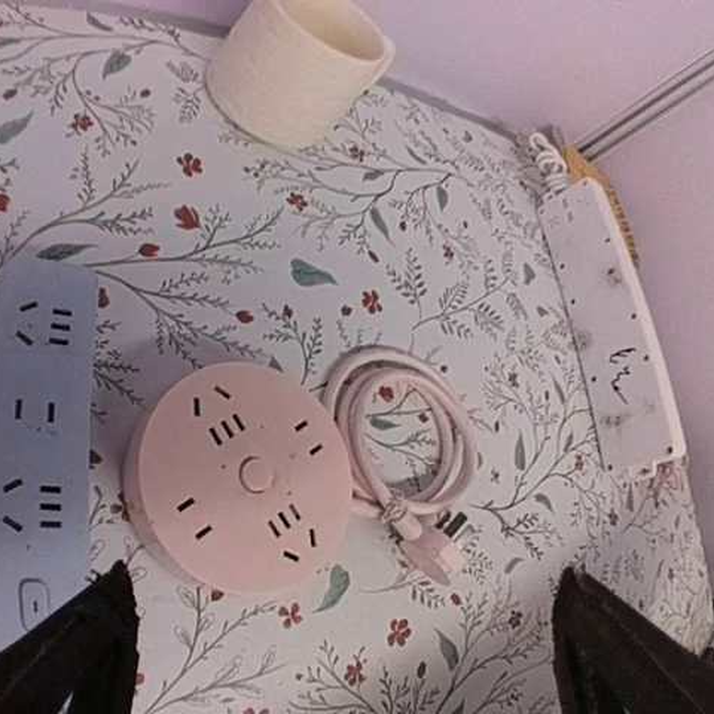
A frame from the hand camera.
Prompt: Would pulling the white power strip at <640, 435> to the right bring it closer to the centre of the photo?
Response: no

Prompt: Suppose a radar at the camera lens pinged once. Would the echo off the pale blue power strip at <31, 479> arrive after the echo off the white power strip at <640, 435>?
Response: no

Prompt: Suppose a sound pulse were emitted from the camera. Which would it hit sooner, the white power strip at <640, 435> or the socket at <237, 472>?
Response: the socket

Prompt: During a right-to-left gripper sweep in the camera's view, is the socket reached after or before the gripper's present spot?
Response: after

Prompt: Tap the pale blue power strip at <31, 479> on its side farthest from the socket. Does it scoot left or right as the camera sees it?
Response: right

